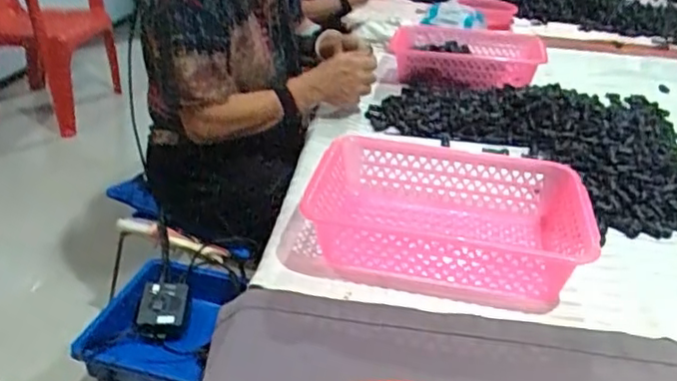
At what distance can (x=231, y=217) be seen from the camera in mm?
1101

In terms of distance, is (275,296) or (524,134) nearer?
(275,296)

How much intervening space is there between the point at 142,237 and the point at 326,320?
26.00 inches

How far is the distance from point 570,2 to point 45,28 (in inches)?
63.14

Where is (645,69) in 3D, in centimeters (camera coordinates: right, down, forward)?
(67.0, -26.5, 133.5)

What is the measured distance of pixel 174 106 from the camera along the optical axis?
39.35 inches

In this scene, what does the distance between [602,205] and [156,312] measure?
2.281ft

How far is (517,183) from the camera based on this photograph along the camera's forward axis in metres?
0.782

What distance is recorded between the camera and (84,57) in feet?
7.458

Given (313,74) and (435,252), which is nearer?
(435,252)

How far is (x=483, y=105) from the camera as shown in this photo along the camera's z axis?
3.550ft

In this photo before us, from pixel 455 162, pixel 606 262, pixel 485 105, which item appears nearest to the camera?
pixel 606 262

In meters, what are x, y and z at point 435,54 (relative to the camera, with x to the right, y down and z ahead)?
(0.192, -0.269, 1.208)

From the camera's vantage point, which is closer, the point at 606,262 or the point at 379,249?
the point at 379,249

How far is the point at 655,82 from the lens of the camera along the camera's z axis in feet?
4.218

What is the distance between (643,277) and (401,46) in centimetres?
80.1

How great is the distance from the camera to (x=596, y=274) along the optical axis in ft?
2.299

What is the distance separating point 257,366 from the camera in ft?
1.934

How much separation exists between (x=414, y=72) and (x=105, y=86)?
150.7cm

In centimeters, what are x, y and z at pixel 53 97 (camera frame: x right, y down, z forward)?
(-98.0, -32.1, 210.3)

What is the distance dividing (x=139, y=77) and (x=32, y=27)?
0.577 m

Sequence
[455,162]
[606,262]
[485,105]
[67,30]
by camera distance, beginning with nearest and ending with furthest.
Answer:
[606,262] < [455,162] < [485,105] < [67,30]

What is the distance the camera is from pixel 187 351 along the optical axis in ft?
3.152
